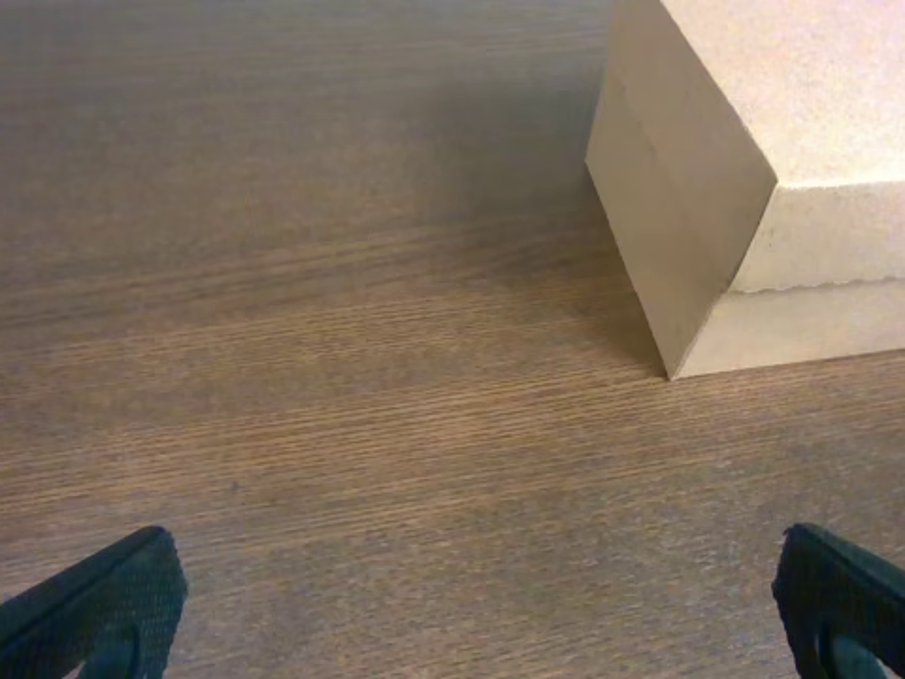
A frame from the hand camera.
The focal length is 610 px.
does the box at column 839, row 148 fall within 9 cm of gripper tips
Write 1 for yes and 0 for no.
0
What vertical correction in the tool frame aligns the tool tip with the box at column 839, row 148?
up by 4.7 cm
